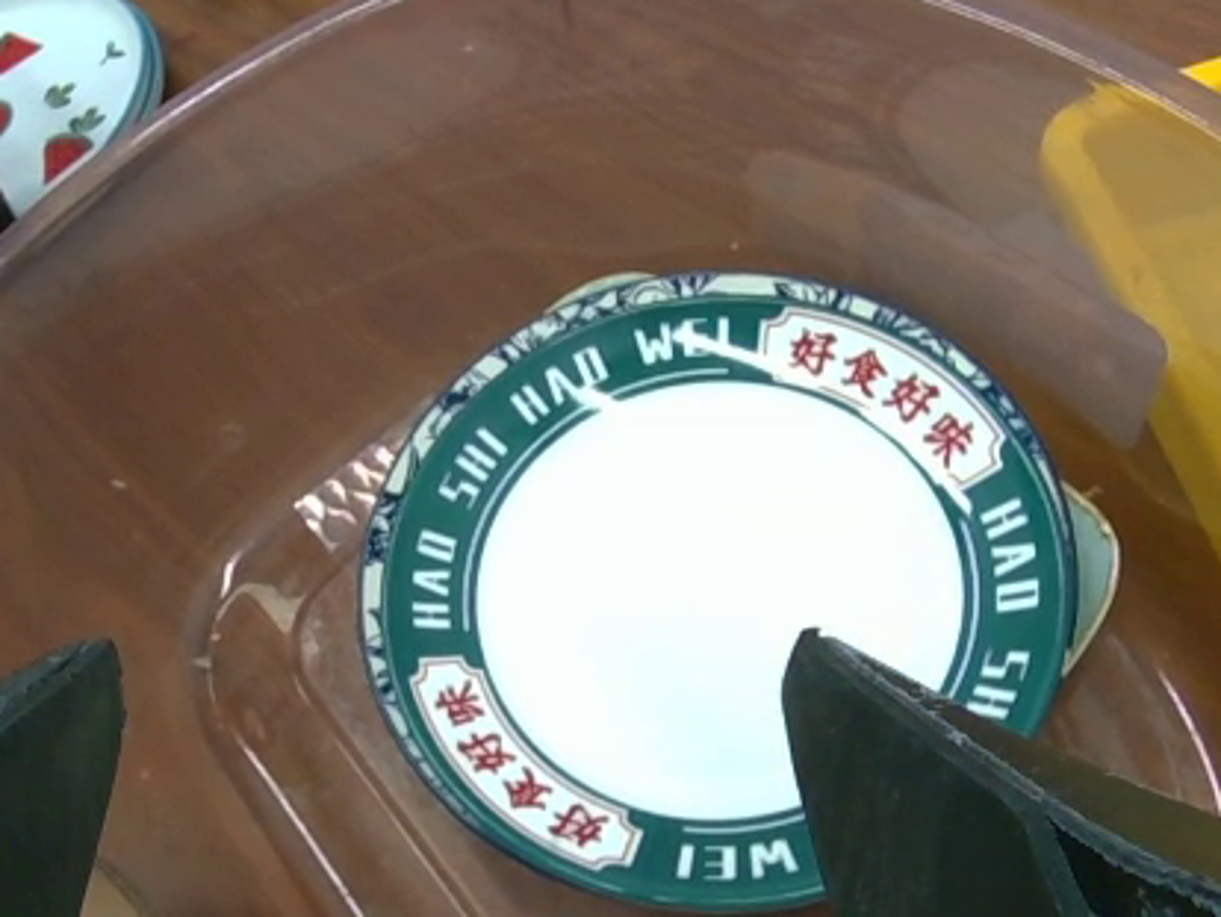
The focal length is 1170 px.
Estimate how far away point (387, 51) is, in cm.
36.2
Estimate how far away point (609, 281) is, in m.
0.426
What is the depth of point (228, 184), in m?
0.378
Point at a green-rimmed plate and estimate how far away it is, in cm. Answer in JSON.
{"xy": [703, 467], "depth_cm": 37.7}
